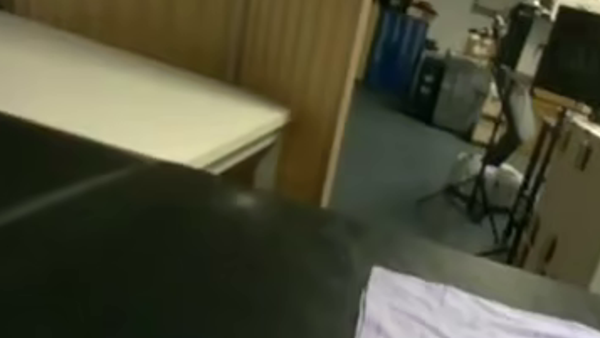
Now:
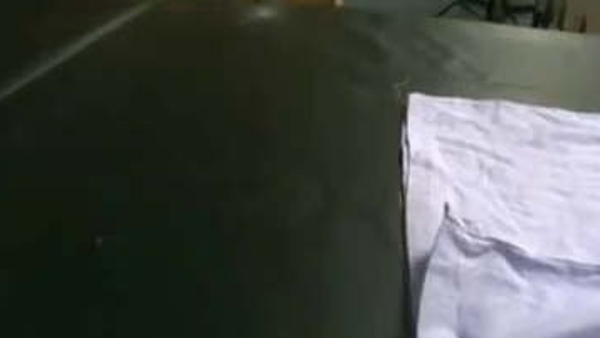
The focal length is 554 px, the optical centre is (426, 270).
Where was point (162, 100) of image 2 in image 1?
[100, 285]
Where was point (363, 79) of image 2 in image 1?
[325, 297]
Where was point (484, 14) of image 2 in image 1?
[465, 207]
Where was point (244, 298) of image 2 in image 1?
out of view
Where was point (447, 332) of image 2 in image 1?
out of view
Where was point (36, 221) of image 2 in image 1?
out of view
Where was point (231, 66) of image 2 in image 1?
[190, 256]
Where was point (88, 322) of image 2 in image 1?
out of view
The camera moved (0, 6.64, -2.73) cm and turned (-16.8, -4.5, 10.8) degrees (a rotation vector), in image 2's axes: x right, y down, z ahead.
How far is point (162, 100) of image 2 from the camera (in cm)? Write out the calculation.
Same point in image 1: (100, 285)
Lens distortion: small
Corrected for the turn = (100, 285) rotated by (16.8, 4.5, -10.8) degrees = (144, 180)
Parallax in y = 180 - 100 = 80 px
Pixels from centre = 180 - 270 = -90 px
Depth = (focal length * move down - pixels from centre * move ahead) / parallax = (554 * 6.64 - (-90) * (-2.73)) / 80 = (3678.56 - 245.7) / 80 = 3432.86 / 80 = 42.9 cm
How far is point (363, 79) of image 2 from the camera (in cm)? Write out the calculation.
Same point in image 1: (325, 297)
Lens distortion: small
Corrected for the turn = (325, 297) rotated by (16.8, 4.5, -10.8) degrees = (359, 148)
Parallax in y = 148 - 79 = 69 px
Pixels from centre = 148 - 270 = -122 px
Depth = (focal length * move down - pixels from centre * move ahead) / parallax = (554 * 6.64 - (-122) * (-2.73)) / 69 = (3678.56 - 333.06) / 69 = 3345.5 / 69 = 48.5 cm
